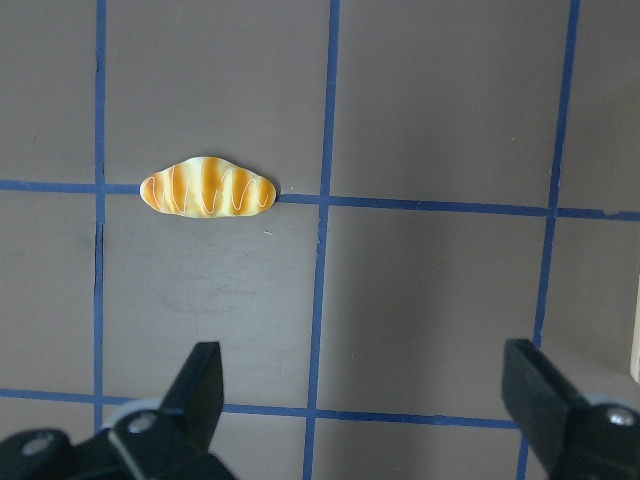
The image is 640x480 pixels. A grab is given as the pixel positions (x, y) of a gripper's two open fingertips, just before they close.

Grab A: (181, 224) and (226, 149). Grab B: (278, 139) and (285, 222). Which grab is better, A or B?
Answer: A

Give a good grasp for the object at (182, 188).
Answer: [[210, 147], [214, 226]]

